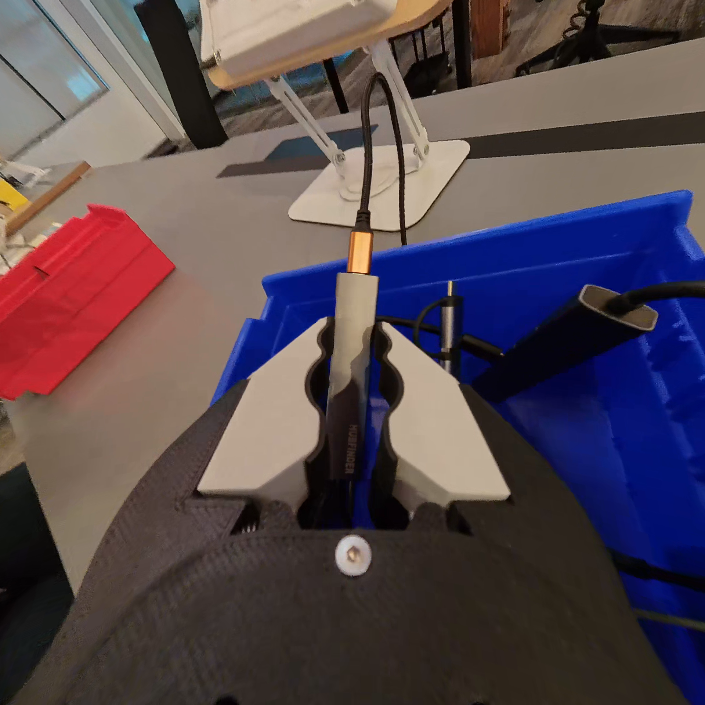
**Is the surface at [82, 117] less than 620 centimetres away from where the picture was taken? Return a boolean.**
true

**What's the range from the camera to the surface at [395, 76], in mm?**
about 283 millimetres

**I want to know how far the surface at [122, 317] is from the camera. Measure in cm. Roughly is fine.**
about 47 centimetres

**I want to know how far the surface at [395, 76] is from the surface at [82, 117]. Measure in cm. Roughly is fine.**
about 557 centimetres

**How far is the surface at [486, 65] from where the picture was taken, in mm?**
about 1974 millimetres

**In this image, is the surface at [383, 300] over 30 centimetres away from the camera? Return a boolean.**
false

